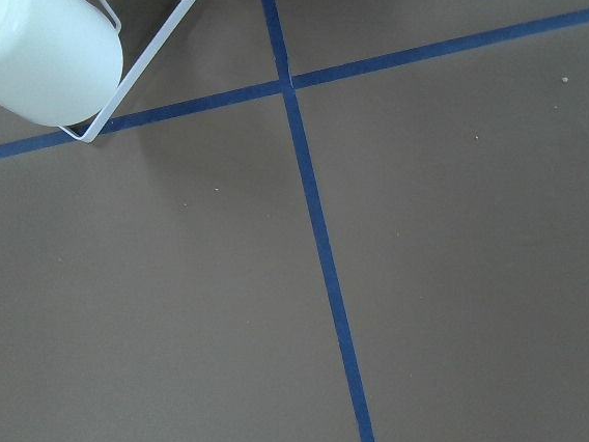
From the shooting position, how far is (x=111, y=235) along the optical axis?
14.04 inches

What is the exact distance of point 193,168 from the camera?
1.164 ft

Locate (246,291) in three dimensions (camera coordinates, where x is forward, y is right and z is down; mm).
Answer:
(354, -35, 51)

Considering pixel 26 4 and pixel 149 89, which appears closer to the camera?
pixel 26 4

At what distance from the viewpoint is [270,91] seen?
0.35 meters

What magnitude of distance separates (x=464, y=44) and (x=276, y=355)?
0.869 ft

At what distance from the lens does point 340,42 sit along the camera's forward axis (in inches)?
13.82

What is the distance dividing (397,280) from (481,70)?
165 mm

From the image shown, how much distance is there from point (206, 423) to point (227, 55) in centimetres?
27.1

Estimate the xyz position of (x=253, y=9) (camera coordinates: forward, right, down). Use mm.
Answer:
(353, -30, -155)

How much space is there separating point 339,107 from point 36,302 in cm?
26.6

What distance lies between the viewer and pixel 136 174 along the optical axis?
0.36m

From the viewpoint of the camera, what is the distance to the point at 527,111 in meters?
0.35

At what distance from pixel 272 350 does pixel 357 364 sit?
0.206 ft

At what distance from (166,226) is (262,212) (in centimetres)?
7.2

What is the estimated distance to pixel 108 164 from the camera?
1.169ft

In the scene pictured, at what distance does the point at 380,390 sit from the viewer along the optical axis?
13.87 inches

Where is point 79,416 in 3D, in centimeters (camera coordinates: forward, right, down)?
(35.8, -15.9, 14.5)

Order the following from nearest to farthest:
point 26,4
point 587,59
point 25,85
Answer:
point 26,4 → point 25,85 → point 587,59

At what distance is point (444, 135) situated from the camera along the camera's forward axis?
35.0cm

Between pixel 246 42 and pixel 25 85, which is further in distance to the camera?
pixel 246 42

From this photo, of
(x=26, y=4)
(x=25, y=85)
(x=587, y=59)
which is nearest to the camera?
(x=26, y=4)

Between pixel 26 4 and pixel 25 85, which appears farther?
pixel 25 85
